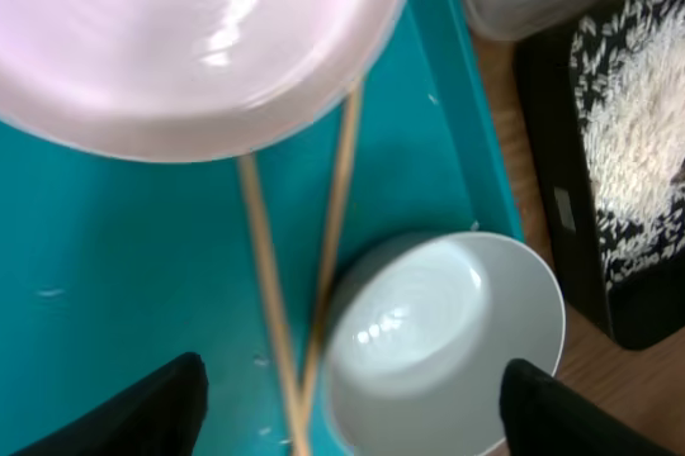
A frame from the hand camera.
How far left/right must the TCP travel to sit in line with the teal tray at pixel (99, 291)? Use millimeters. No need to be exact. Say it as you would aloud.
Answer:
Left: one hundred six millimetres
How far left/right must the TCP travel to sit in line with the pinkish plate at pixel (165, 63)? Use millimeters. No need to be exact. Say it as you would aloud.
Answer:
Left: seventy millimetres
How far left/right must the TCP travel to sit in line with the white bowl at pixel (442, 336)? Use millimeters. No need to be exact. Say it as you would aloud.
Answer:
Right: forty-eight millimetres
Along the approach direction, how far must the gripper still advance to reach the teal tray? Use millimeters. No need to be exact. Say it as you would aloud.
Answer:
Seventy-one millimetres
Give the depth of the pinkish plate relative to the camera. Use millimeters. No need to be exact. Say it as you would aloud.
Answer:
One hundred fifty-three millimetres
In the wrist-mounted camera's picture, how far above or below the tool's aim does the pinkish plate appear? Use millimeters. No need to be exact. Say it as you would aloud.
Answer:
Up: sixty millimetres
